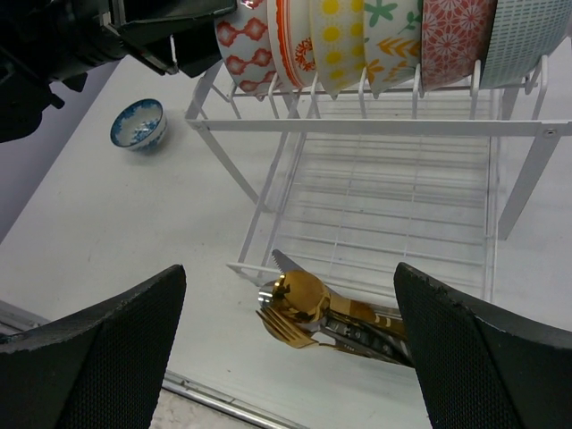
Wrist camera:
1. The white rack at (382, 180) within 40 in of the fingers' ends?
Yes.
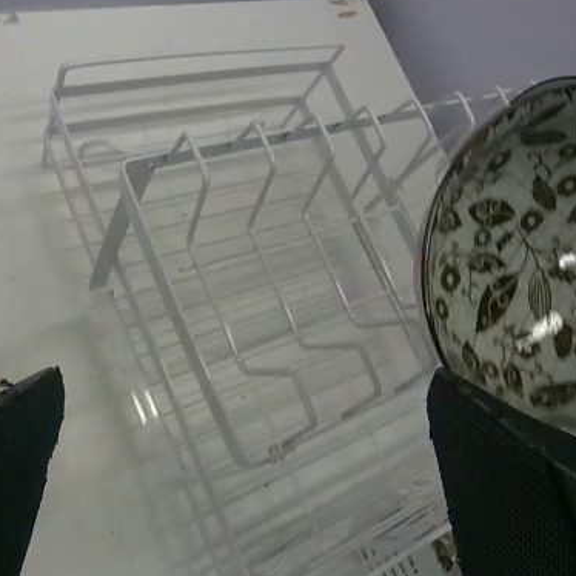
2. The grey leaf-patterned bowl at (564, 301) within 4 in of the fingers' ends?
No.
